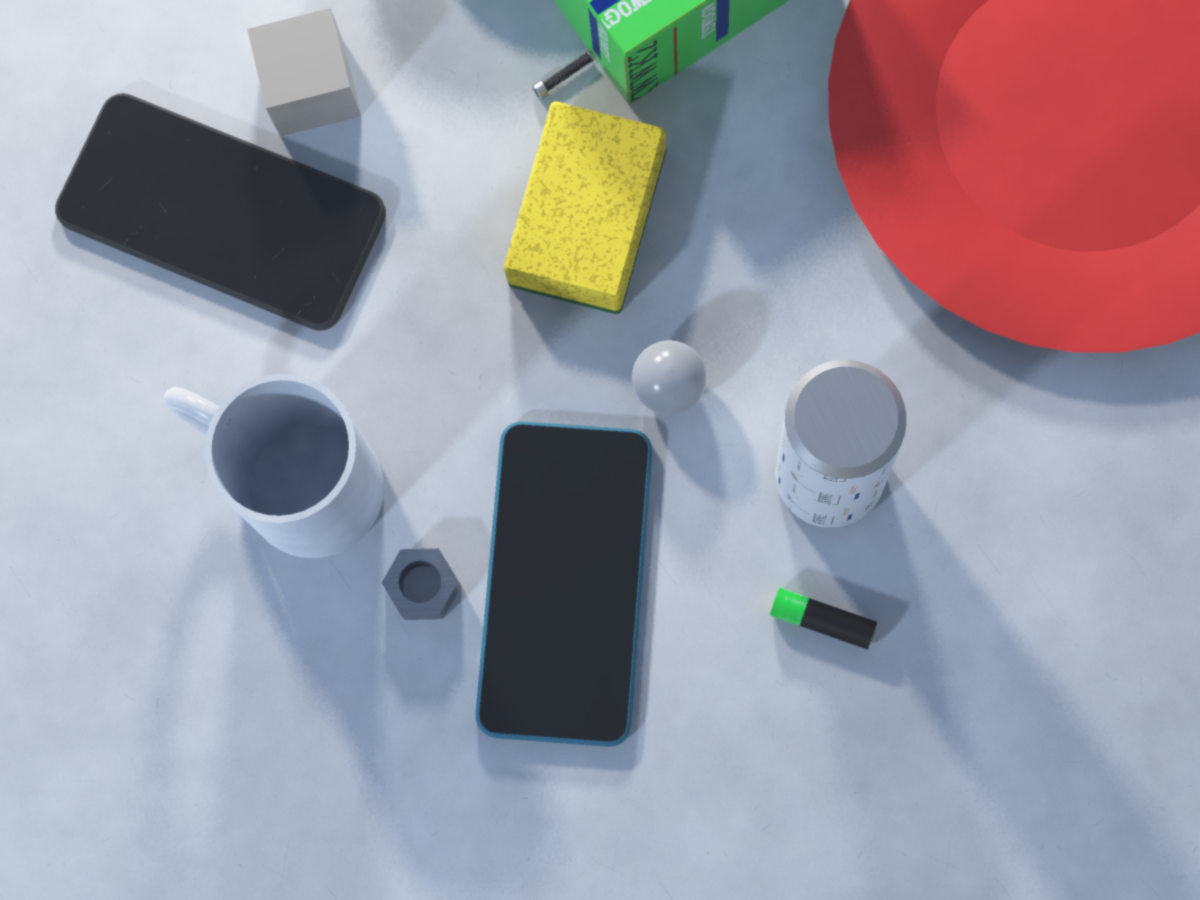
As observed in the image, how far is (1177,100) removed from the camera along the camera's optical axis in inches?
47.94

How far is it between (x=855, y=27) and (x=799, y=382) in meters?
0.242

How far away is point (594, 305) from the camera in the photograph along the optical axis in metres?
1.206

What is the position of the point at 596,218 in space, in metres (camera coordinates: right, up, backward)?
(-0.002, 0.113, -1.189)

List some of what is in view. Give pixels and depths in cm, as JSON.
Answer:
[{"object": "ball", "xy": [669, 377], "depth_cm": 116.6}, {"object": "bolt", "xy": [560, 76], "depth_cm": 123.0}]

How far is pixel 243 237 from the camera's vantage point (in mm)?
1218

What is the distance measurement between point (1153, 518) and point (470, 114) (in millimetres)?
394

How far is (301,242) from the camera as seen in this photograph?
1.216 metres

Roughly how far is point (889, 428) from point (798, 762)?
193 millimetres

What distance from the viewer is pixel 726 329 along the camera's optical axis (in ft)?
3.960

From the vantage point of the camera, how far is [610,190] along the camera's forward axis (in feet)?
3.911

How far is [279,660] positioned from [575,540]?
0.155 metres

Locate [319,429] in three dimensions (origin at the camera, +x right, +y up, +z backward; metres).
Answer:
(-0.138, 0.010, -1.201)

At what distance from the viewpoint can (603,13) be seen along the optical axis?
1168mm

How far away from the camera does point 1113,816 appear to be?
3.779ft
